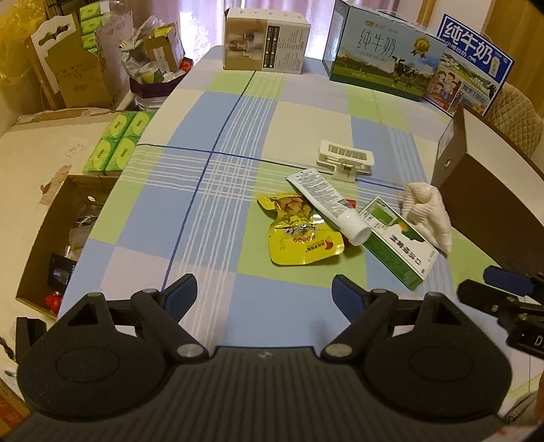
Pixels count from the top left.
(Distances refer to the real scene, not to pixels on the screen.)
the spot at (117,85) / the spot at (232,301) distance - 1115 millimetres
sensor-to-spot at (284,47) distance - 464 millimetres
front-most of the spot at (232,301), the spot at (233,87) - the spot at (232,301)
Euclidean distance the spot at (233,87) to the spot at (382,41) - 354 millimetres
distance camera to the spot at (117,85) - 881 millimetres
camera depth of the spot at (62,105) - 820 millimetres
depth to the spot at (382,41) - 422 millimetres
